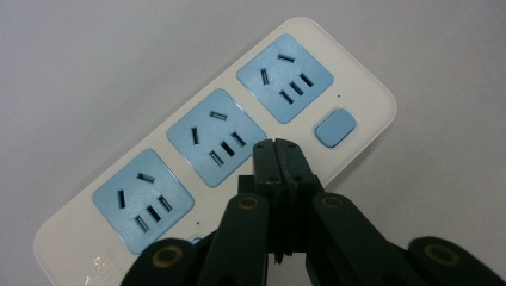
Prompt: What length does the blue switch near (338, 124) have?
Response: 1.9 centimetres

